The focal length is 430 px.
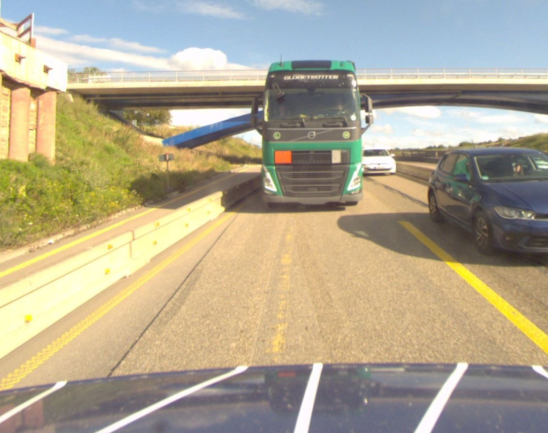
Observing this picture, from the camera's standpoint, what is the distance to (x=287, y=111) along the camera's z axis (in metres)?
11.6

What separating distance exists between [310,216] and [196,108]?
41216 mm

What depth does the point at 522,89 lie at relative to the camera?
38092 mm

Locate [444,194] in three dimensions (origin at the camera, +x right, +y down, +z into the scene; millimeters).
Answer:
(2988, -368, 7166)

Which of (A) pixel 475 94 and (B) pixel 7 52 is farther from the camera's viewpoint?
(A) pixel 475 94

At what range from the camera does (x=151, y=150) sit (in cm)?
2821

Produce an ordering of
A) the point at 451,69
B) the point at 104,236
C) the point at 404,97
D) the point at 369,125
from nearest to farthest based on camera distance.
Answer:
1. the point at 104,236
2. the point at 369,125
3. the point at 451,69
4. the point at 404,97

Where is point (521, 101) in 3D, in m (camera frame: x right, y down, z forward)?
(25.61, -11.63, 40.13)

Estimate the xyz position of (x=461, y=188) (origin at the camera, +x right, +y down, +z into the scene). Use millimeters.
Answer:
(3068, -450, 6654)

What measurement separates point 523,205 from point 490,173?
2.08m

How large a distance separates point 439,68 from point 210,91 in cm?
2188

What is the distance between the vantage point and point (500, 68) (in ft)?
119

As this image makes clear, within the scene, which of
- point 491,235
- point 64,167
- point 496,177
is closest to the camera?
point 491,235

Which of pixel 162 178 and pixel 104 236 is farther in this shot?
pixel 162 178

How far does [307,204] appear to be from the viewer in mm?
9990

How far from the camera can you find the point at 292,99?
36.3 ft

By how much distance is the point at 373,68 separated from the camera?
37265mm

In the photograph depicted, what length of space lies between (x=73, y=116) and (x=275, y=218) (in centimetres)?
1970

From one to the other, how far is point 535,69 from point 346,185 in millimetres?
36771

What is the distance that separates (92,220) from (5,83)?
9.48 meters

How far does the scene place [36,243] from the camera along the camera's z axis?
26.2 feet

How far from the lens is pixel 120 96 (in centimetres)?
4193
